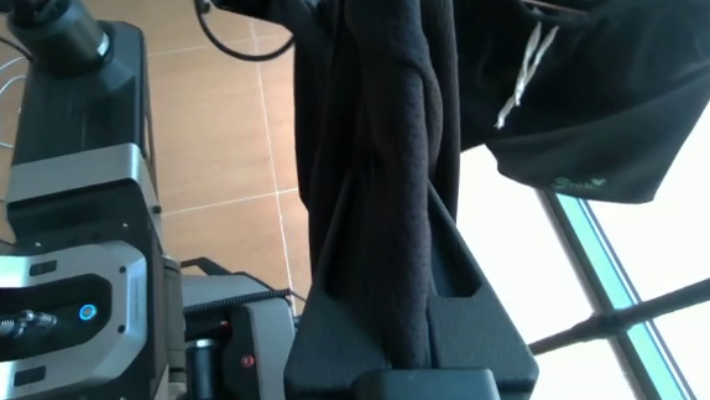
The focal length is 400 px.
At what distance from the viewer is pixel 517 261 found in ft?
4.277

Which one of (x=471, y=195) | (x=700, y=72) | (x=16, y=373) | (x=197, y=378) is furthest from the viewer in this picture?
(x=471, y=195)

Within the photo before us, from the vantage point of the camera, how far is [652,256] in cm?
122.1

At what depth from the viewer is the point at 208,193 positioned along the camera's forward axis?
1.381 meters

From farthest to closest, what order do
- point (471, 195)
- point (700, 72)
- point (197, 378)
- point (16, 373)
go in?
point (471, 195), point (197, 378), point (700, 72), point (16, 373)

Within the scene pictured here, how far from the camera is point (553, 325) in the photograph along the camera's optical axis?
1213 mm

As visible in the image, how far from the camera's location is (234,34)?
168.0 cm

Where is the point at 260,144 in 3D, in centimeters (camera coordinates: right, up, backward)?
(-34.5, 20.4, -146.2)

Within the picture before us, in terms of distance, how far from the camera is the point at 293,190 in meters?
1.388

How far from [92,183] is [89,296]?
12.3 cm

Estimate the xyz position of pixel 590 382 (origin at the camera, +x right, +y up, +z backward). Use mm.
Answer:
(688, -530, -1155)

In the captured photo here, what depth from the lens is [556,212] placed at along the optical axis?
53.30 inches

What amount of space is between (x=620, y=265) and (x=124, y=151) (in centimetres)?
139.4

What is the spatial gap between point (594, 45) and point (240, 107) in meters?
1.292

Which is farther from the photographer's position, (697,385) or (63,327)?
(697,385)

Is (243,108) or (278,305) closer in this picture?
(278,305)

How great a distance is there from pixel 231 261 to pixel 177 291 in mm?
779

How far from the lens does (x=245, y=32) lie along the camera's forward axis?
1682 millimetres

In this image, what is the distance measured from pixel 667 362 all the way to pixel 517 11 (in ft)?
3.933

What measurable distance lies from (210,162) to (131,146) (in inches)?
39.56

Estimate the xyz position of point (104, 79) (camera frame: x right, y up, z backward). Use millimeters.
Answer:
(-314, 151, -494)

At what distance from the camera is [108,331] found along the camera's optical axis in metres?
0.382

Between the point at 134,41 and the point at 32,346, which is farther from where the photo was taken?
the point at 134,41
